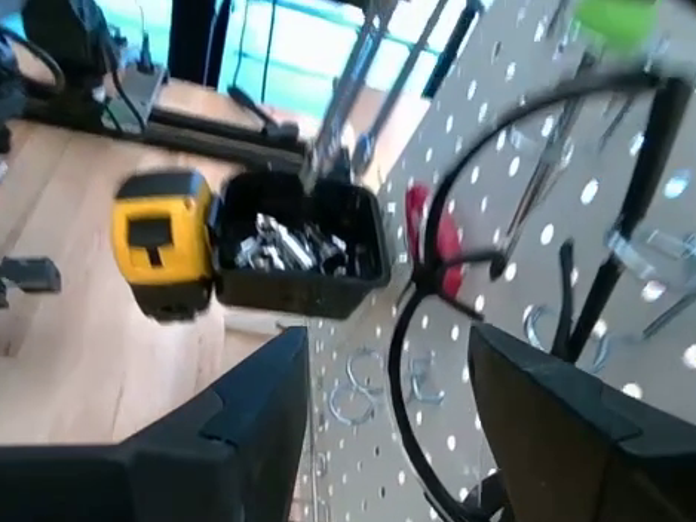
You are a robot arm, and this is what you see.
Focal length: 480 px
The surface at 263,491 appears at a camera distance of 7.0 cm.
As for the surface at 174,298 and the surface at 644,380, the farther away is the surface at 174,298.
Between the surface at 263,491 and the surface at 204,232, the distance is 24.2 cm.
